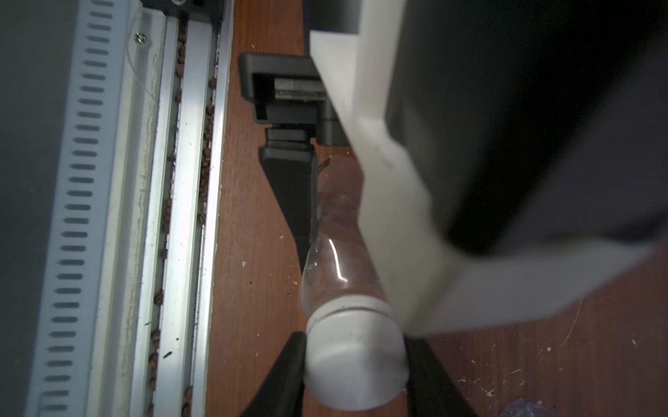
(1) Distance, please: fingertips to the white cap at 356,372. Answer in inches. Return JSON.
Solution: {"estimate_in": 0.8}
